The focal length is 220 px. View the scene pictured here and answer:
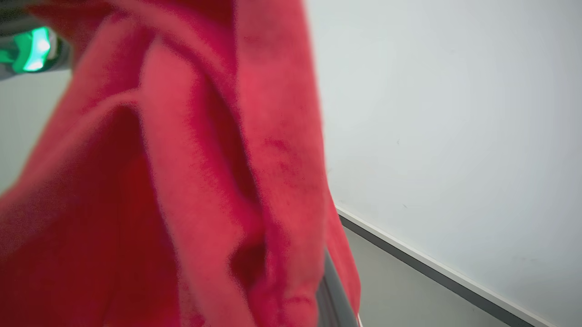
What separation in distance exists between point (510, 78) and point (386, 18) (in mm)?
304

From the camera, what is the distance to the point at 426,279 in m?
0.645

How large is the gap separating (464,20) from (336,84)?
0.341 m

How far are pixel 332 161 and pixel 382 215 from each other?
253 mm

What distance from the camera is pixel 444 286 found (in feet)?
2.035

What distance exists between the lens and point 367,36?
573 mm

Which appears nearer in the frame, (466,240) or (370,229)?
(466,240)

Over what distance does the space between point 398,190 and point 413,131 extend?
0.182 m

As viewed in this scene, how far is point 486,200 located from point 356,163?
35.5 cm

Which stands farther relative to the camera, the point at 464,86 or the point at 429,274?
the point at 429,274

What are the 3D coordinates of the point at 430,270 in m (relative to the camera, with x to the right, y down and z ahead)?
(0.435, 0.276, 0.665)

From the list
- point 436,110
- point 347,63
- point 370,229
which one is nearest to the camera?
point 436,110

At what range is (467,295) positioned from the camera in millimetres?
589

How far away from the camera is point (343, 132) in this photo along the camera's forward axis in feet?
2.413

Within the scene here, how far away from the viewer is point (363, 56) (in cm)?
59.9

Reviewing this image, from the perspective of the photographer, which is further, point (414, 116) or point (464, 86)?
point (414, 116)

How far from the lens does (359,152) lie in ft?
2.345

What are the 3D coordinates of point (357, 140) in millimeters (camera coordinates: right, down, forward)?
(219, -132, 706)

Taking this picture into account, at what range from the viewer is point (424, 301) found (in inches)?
23.13

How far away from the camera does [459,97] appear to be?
475 millimetres

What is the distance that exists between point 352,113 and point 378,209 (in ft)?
1.072

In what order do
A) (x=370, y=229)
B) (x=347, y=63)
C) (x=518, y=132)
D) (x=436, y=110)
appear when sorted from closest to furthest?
1. (x=518, y=132)
2. (x=436, y=110)
3. (x=347, y=63)
4. (x=370, y=229)

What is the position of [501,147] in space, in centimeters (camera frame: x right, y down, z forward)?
(45.2, -7.1, 44.7)
